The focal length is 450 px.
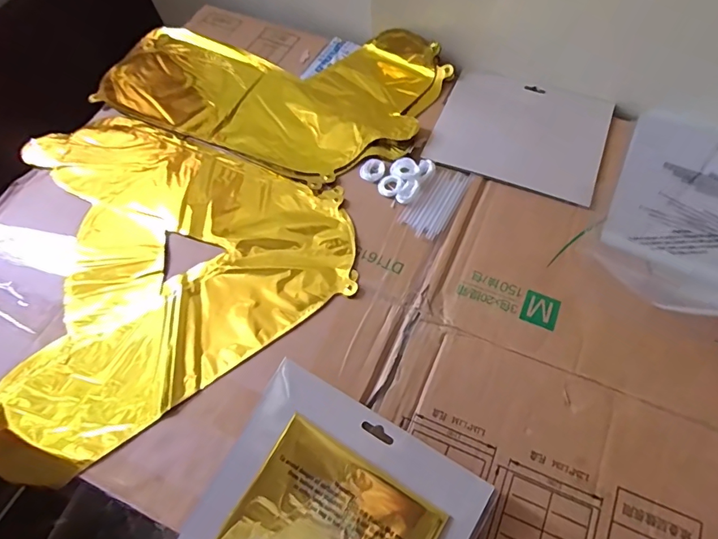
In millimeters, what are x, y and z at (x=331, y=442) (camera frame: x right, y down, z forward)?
(-21, 137, 364)

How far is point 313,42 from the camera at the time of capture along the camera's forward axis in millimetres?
667

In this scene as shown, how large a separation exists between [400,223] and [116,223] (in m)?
0.30

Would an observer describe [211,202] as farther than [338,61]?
No

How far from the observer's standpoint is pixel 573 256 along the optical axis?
446 mm

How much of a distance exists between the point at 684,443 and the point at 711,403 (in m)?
0.04

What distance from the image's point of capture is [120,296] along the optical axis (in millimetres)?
481

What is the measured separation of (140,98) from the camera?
621mm

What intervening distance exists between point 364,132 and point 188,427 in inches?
14.02

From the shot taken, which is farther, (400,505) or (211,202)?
(211,202)

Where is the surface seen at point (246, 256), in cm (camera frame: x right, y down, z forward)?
(-11.5, -1.3, 48.6)

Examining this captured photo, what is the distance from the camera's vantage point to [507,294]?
1.424 feet

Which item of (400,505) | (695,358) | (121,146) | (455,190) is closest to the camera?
(400,505)

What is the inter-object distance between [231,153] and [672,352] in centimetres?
51.5

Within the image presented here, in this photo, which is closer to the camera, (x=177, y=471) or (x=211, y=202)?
(x=177, y=471)

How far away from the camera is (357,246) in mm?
476

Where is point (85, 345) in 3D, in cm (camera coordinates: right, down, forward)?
(-26.2, 7.3, 46.4)

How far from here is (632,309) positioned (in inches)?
16.16

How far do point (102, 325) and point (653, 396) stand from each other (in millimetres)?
521

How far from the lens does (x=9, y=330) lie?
1.628ft

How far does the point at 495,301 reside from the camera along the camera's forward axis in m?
0.43

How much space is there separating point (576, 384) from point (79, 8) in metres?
1.03

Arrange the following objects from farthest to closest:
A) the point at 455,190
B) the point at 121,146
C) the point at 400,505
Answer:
the point at 121,146 → the point at 455,190 → the point at 400,505
